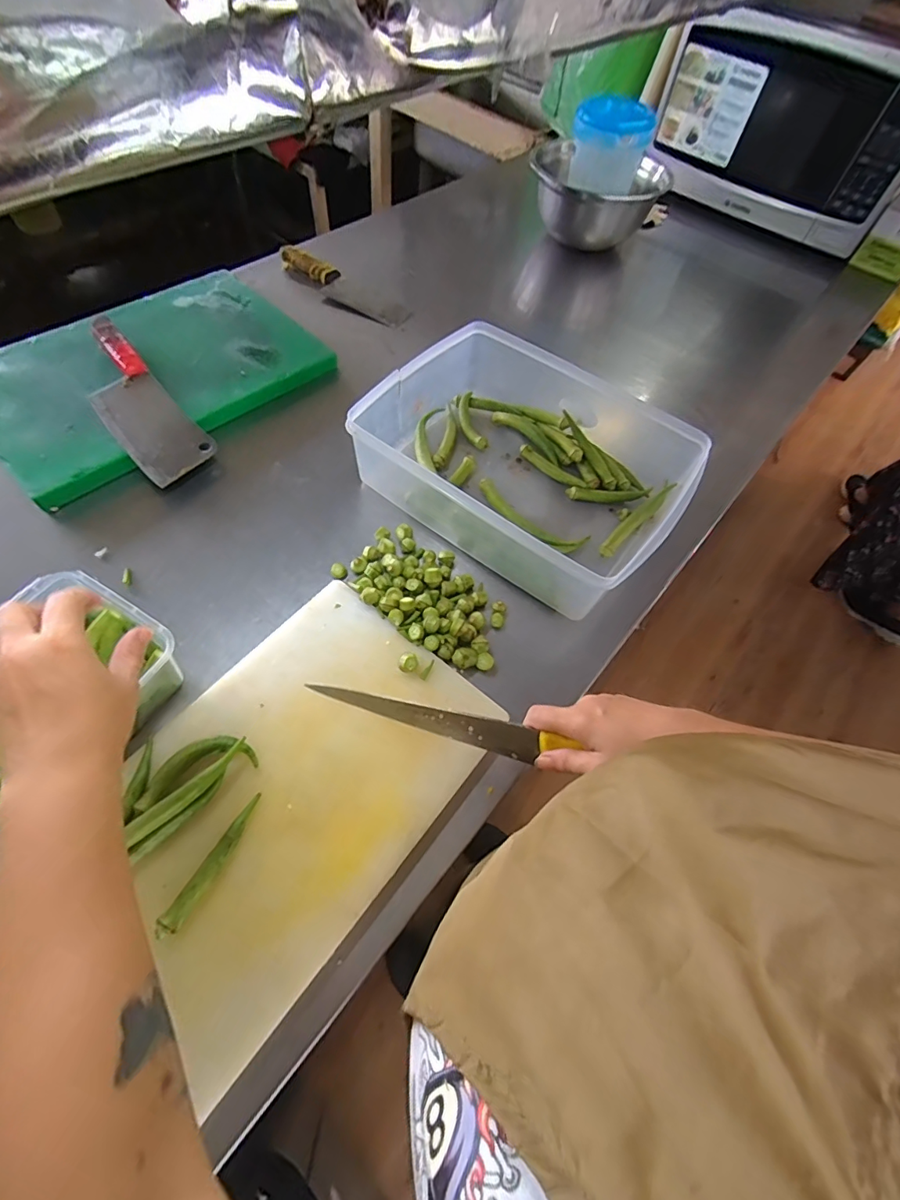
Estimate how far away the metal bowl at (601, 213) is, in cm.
98.2
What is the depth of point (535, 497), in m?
0.561
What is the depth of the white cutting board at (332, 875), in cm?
42.0
